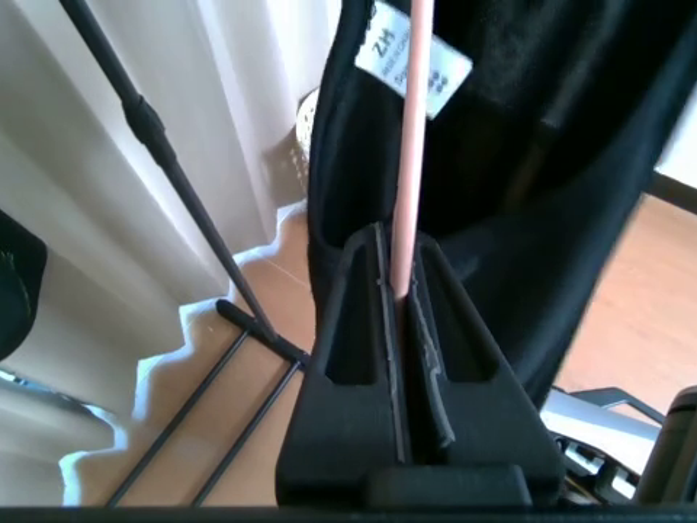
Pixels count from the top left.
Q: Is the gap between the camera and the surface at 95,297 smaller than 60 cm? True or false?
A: False.
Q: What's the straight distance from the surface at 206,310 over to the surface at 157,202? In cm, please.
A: approx 48.6 cm
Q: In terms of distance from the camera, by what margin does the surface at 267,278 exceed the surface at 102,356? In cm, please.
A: It's 30.5 cm deeper.
